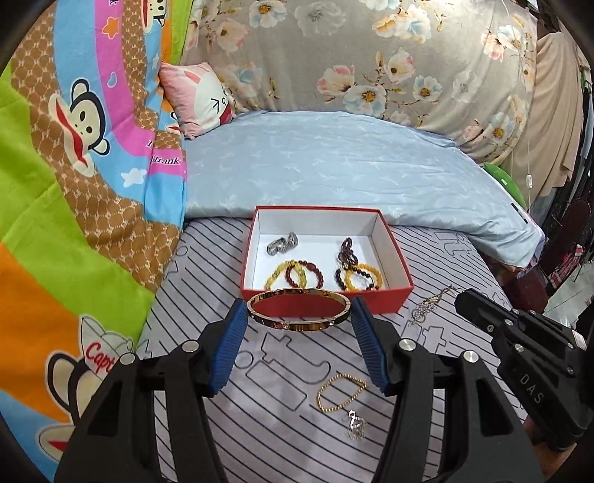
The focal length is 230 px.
What's the distance from my viewpoint to pixel (340, 338)? [m] Format: JSON

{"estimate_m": 0.286}

What's the distance from my viewpoint to pixel (166, 219)? [m] Format: JSON

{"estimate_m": 0.406}

What's the distance from my viewpoint to pixel (312, 110)? [m] Format: JSON

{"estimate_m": 1.025}

What's the distance from my viewpoint to pixel (345, 249)? [m] Format: JSON

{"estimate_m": 0.401}

What's the distance from my viewpoint to pixel (295, 131)? [m] Format: JSON

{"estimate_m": 0.826}

What's the distance from my viewpoint to pixel (260, 409)? [m] Format: JSON

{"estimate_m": 0.211}

